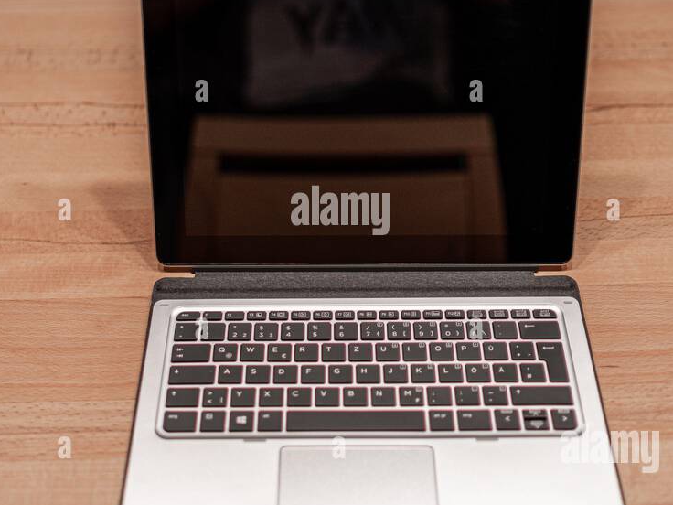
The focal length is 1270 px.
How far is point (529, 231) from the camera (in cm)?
88.1
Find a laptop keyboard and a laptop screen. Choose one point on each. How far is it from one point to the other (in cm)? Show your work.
Laptop keyboard: at (367, 373), depth ≈ 81.7 cm
Laptop screen: at (367, 113), depth ≈ 87.6 cm
Difference across the image ≈ 17.4 cm
Depth difference = 87.6 - 81.7 = 5.9 cm
Total distance = √(difference across the image² + depth difference²) = √(17.4² + 5.9²) = 18.4 cm
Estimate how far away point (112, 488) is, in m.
0.766
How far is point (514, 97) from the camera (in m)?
0.862
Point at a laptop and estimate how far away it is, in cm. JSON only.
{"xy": [364, 263], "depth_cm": 88.7}
